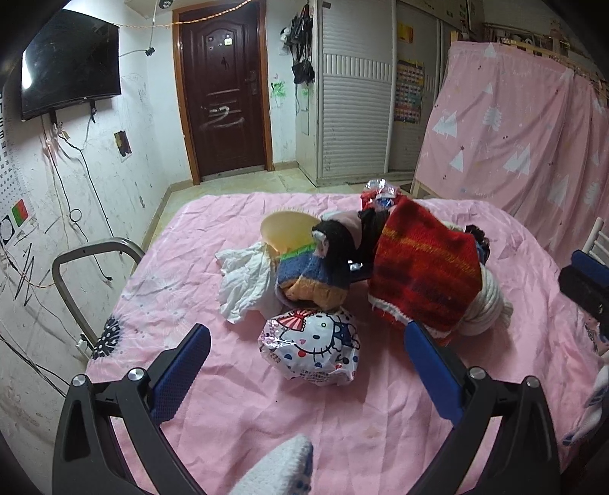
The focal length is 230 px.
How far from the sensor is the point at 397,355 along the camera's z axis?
148 mm

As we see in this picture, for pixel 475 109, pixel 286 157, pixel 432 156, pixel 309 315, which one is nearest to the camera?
pixel 309 315

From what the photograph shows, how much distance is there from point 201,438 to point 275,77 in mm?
2538

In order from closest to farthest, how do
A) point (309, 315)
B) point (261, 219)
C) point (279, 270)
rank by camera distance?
point (309, 315)
point (279, 270)
point (261, 219)

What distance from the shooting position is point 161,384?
62 millimetres

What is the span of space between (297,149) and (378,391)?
2.52 metres

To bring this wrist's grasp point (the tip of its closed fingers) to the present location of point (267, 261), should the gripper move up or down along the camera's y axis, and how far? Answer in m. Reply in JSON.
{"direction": "up", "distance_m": 0.033}

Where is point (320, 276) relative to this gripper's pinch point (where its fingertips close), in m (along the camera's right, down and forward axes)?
(0.010, -0.024, 0.024)

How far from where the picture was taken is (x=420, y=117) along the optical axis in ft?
6.13

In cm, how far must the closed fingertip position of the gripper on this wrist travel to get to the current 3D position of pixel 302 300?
3.6

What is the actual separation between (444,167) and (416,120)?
3.151 feet

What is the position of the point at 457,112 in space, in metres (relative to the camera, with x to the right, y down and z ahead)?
(1.039, -1.007, 1.114)

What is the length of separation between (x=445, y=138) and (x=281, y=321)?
174.9cm

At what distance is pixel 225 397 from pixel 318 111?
1.97m

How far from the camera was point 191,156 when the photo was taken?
6.700 feet

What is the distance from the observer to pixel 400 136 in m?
1.98

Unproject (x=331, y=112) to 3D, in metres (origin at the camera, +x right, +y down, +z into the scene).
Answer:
(0.208, -1.206, 1.637)

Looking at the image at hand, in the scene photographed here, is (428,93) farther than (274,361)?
Yes

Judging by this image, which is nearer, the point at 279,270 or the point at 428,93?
the point at 279,270

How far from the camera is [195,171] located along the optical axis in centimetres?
215.8

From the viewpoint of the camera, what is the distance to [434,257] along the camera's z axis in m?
0.12

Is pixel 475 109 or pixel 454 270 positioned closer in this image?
pixel 454 270

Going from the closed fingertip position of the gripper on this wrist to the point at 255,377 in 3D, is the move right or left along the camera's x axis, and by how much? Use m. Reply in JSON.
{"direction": "left", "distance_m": 0.033}

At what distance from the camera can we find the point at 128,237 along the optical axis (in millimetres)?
1179

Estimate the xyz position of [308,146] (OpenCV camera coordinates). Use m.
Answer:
(0.027, -1.038, 1.968)

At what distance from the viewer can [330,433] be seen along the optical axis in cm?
11.0

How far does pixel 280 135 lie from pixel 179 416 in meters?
2.55
